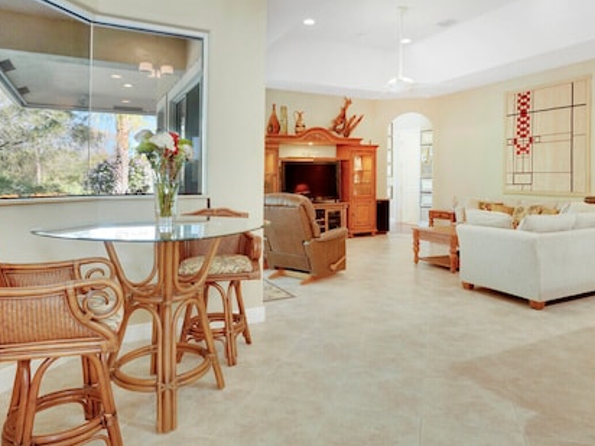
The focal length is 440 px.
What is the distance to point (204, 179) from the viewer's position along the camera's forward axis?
3465mm

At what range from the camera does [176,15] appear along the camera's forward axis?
10.6 ft

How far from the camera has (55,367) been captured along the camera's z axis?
287 centimetres

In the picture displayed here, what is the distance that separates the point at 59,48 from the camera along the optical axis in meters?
2.96

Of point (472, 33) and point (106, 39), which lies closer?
point (106, 39)

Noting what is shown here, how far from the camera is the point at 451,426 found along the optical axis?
6.82ft

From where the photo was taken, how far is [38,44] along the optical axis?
112 inches

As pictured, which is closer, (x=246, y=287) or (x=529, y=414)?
(x=529, y=414)

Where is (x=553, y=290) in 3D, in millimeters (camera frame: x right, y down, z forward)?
(2329, 609, 3924)

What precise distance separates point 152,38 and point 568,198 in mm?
5917

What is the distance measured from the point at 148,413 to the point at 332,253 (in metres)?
3.06

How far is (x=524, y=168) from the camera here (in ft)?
22.4

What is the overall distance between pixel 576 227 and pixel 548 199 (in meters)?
2.65

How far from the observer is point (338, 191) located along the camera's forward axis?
8500mm

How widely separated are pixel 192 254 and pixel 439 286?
2.84 metres

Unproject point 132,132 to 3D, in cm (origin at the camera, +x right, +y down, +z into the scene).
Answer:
(-126, -70, 336)

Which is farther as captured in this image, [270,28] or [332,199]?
[332,199]

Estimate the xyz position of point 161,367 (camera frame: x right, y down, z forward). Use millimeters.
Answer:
(-635, 671, 2117)

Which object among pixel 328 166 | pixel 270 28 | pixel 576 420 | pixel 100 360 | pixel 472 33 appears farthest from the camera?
pixel 328 166

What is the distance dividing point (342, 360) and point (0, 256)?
2.10 metres

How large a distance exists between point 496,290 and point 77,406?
377 cm

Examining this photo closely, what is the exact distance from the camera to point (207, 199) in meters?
3.44

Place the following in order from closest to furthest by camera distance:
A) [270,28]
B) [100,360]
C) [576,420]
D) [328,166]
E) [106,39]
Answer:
[100,360], [576,420], [106,39], [270,28], [328,166]
